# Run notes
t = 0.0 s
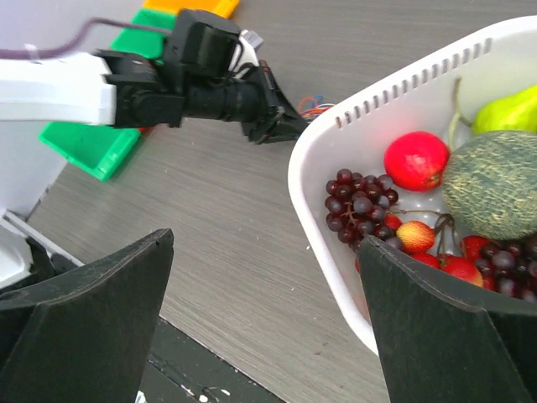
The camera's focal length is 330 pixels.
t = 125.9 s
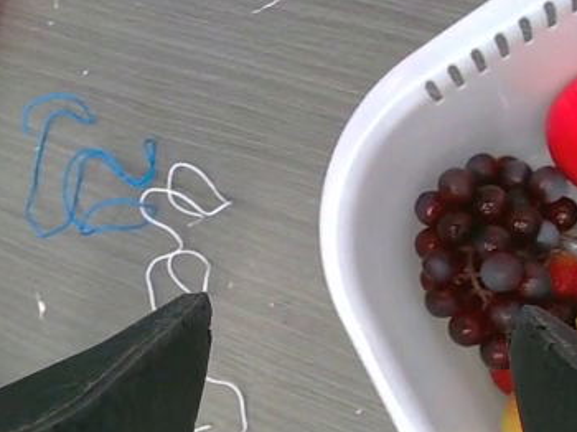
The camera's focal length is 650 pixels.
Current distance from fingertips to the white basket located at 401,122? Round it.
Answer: 16 centimeters
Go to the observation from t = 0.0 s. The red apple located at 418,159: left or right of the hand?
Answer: right
